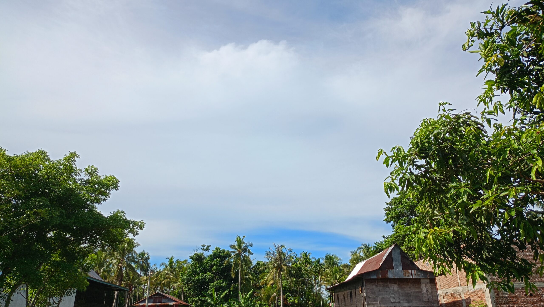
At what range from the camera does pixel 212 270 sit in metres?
47.2

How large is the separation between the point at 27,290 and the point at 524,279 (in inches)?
1004

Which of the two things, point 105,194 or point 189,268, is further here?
point 189,268

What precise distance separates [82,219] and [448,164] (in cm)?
1816

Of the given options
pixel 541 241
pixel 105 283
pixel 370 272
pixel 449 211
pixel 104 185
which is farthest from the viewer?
pixel 105 283

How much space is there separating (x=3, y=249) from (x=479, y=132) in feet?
67.9

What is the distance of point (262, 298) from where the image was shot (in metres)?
48.3

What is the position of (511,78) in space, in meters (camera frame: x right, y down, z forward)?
(4.90, -1.54, 6.86)

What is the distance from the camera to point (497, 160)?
630 centimetres

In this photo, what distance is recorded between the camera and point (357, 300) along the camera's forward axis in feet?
85.6

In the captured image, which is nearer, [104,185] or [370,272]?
[104,185]

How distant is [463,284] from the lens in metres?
23.4

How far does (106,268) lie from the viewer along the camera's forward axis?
53938 mm

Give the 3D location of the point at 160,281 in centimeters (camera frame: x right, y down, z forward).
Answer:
(-1957, 2248, 5891)

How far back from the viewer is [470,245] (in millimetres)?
7496

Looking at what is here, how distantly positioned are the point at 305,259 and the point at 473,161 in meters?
52.8

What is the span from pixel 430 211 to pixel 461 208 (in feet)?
4.38

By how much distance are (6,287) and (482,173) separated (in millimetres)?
22242

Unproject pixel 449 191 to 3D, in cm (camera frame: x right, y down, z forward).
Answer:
(356, 75, 670)

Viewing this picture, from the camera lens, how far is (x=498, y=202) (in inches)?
223

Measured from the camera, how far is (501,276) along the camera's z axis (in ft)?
22.7

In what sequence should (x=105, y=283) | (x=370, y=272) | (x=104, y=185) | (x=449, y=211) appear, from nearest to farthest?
(x=449, y=211) < (x=104, y=185) < (x=370, y=272) < (x=105, y=283)

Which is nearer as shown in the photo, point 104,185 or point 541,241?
point 541,241
